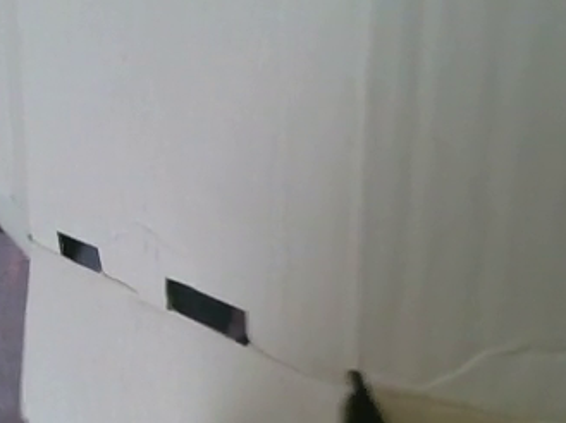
Please compare pixel 155,224 and pixel 523,286 and say which is nearer to the camera.
Pixel 523,286
Give an estimate of the distance between pixel 369,312 and pixel 85,274. A rough figure will do.
7 centimetres
Who's closer to the camera, pixel 393,391 or pixel 160,373?
Pixel 393,391
Is pixel 85,274 less than 19 centimetres out from the lens? Reply YES or NO.
YES
depth from camera for pixel 369,312
A rough figure will do.
7 centimetres
